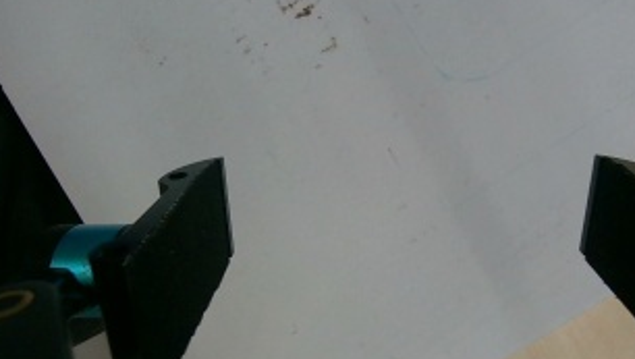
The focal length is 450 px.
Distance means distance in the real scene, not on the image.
**How far is pixel (3, 73) away from pixel (154, 52)?**
0.125 m

**How far is pixel (368, 357) away from pixel (17, 179)?**
0.337 m

**How far is pixel (376, 65) away from pixel (461, 169)?**
0.103 m

